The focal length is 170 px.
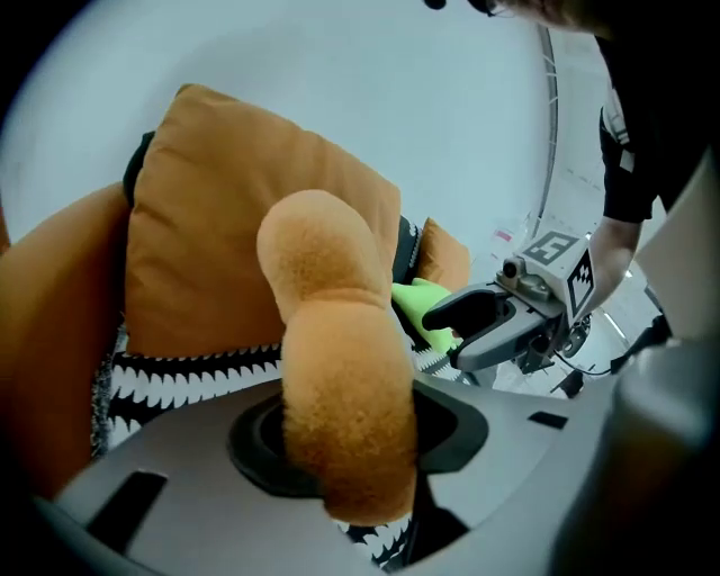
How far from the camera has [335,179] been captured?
22.8 cm

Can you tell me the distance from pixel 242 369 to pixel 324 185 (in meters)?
0.267

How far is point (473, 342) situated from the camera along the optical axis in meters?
0.128

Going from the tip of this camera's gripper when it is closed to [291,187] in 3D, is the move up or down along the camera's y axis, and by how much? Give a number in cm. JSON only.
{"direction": "up", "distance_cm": 18.0}

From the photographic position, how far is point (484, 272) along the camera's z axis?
1357 mm

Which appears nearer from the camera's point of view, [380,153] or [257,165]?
[257,165]

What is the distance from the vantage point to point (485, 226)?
3.733ft

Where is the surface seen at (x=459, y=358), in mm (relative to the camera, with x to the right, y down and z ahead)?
(90, 60, 127)

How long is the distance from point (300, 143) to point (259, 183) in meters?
0.090

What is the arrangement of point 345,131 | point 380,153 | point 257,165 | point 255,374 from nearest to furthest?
point 257,165 < point 255,374 < point 345,131 < point 380,153

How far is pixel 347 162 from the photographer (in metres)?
0.243

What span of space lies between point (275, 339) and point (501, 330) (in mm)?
263

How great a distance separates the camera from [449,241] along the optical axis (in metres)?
0.665

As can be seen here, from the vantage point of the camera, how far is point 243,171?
0.146 metres

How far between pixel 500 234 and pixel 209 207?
194.0cm

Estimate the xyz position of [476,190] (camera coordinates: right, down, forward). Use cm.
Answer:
(70.4, -56.9, 77.8)

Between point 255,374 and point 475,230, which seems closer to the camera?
point 255,374

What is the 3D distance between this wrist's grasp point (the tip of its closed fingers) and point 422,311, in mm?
348

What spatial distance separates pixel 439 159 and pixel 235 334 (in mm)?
808

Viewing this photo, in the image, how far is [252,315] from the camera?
0.613 feet

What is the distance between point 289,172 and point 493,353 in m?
0.290

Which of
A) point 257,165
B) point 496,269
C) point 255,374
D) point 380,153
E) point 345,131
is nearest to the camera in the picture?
point 257,165

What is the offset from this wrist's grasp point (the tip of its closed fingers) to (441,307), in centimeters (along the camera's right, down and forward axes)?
(10.2, -2.9, 9.1)

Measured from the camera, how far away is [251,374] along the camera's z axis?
6.93 inches

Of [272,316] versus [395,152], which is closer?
[272,316]

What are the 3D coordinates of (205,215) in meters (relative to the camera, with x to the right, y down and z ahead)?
(-0.153, -0.075, 0.132)

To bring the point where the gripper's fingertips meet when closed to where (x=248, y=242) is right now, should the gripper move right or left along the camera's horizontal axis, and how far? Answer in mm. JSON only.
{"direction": "left", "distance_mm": 126}
